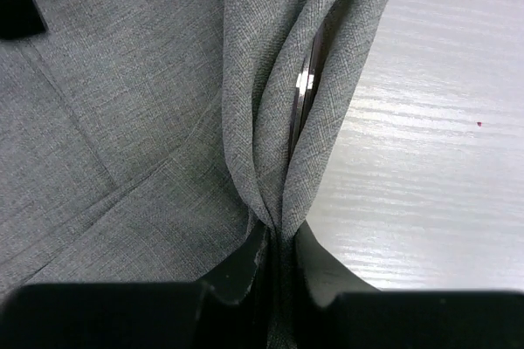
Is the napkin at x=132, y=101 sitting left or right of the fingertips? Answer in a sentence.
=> To line up with the napkin at x=132, y=101, the gripper must shift left.
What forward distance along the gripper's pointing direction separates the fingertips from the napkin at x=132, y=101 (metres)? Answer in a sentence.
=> The along-axis distance from the fingertips to the napkin at x=132, y=101 works out to 0.041 m.
